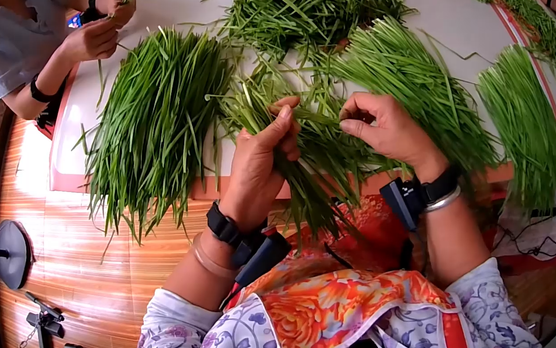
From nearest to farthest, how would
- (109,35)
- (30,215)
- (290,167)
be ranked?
1. (290,167)
2. (109,35)
3. (30,215)

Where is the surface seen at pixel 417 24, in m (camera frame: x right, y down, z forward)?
(0.330, -0.320, 0.488)

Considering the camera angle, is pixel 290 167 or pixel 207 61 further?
pixel 207 61

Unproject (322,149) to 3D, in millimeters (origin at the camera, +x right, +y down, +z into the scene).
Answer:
(66, -36, 403)

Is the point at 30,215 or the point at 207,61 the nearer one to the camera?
the point at 207,61

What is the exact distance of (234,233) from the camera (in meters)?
0.300

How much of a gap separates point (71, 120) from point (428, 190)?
2.068 ft

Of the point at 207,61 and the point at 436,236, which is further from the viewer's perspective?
the point at 207,61

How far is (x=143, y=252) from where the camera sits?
1.064 m

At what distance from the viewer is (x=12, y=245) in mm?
1000

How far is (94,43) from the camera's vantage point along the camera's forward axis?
37.6 centimetres

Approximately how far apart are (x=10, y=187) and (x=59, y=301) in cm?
86.5

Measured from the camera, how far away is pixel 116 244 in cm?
105.6

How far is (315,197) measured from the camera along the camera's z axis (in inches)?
14.67

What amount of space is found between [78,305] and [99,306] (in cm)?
14.1

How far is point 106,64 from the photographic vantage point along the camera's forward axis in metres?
0.456

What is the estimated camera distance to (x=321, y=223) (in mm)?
393

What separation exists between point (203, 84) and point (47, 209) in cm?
140.3

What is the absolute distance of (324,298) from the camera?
27.1 centimetres

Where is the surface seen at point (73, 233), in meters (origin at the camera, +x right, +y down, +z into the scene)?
(-1.018, 0.337, 1.076)

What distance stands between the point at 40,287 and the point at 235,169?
5.049 feet

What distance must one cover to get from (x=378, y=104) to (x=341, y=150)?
0.109m

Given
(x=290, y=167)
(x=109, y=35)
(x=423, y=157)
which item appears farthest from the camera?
(x=109, y=35)
